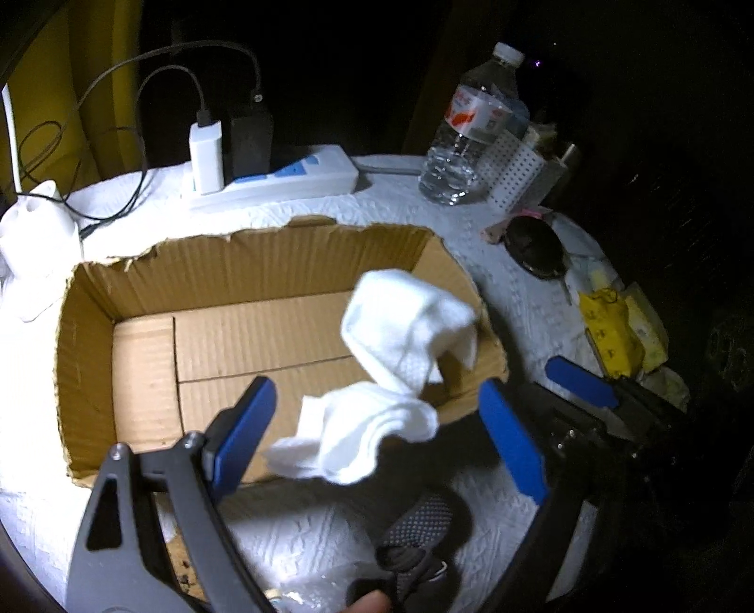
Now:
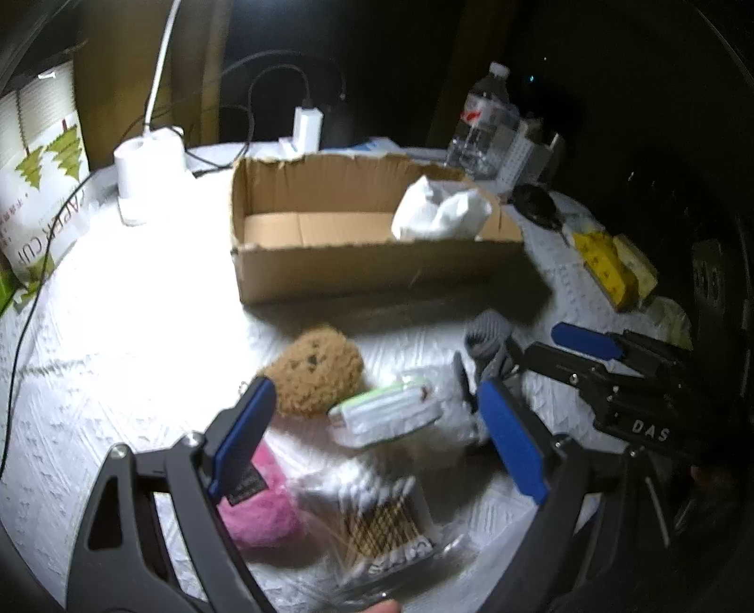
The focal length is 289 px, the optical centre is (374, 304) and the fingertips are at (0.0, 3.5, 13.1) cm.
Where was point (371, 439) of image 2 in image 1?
out of view
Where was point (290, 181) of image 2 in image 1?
[148, 279]
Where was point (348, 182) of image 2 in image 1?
[233, 267]
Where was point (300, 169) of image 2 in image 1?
[156, 264]
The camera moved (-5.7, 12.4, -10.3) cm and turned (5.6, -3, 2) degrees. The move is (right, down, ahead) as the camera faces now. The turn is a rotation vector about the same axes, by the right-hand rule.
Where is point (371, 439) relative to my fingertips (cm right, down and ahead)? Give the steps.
Match in image 1: out of view, so can't triangulate
Estimated depth ≈ 11.7 cm
Right of the camera ≈ -0.1 cm
Down from the camera ≈ 5.9 cm
Offset = (right, down, depth) - fingertips = (-0.1, 5.9, 11.7) - (0.0, 3.5, 13.1) = (-0.1, 2.4, -1.4) cm
Between the fingers? no
